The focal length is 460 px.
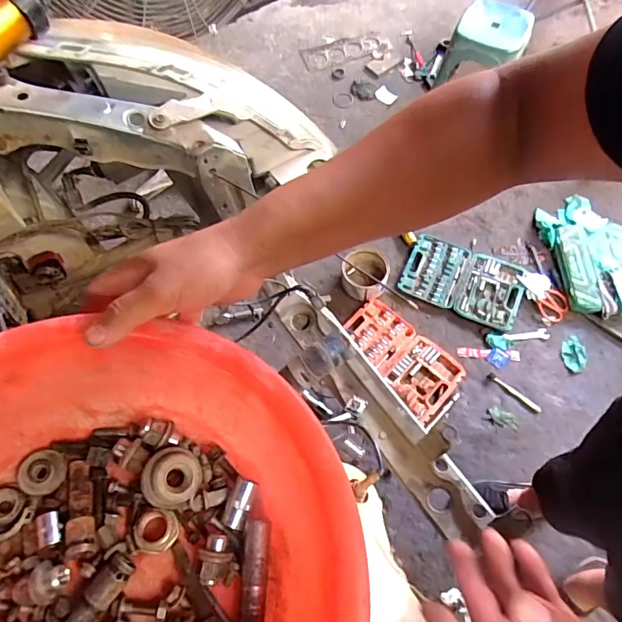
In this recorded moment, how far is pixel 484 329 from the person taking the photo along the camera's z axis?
1.528 metres

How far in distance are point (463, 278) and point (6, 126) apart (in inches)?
53.63

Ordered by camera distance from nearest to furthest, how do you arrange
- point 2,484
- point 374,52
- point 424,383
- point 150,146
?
1. point 2,484
2. point 150,146
3. point 424,383
4. point 374,52

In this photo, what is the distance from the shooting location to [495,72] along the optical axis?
358 mm

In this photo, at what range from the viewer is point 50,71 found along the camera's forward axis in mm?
655

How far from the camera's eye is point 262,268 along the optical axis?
365mm

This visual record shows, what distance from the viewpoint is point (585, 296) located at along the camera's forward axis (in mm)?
1540

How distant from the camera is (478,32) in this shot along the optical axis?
160.7 centimetres

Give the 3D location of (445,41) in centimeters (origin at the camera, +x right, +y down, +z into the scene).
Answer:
(60.7, -121.9, 208.3)

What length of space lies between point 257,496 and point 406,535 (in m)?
1.062

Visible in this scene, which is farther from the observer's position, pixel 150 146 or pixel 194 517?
pixel 150 146

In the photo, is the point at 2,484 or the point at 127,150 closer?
the point at 2,484

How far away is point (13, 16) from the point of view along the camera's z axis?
52.4 centimetres

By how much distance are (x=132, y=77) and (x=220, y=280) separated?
40.9 cm

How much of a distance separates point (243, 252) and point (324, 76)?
1.960 metres

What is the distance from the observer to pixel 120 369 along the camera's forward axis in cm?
39.6

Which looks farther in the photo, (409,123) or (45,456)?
(45,456)

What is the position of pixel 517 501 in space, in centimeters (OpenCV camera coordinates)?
(56.8, 52.2, 126.2)

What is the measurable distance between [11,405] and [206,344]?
0.173m

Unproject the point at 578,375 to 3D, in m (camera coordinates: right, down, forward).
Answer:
(0.866, 0.207, 1.486)

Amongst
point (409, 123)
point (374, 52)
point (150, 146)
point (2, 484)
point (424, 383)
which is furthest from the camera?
point (374, 52)

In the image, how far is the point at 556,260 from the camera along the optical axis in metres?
1.614

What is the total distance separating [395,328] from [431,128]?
119.8 cm
